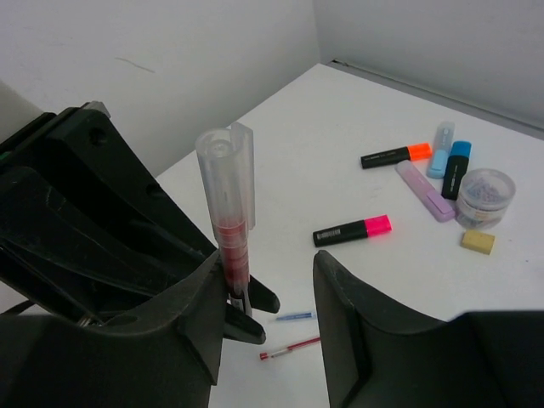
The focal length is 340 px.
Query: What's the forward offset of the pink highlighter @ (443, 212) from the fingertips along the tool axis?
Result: 201 millimeters
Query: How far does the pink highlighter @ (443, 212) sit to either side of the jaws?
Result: 222 millimeters right
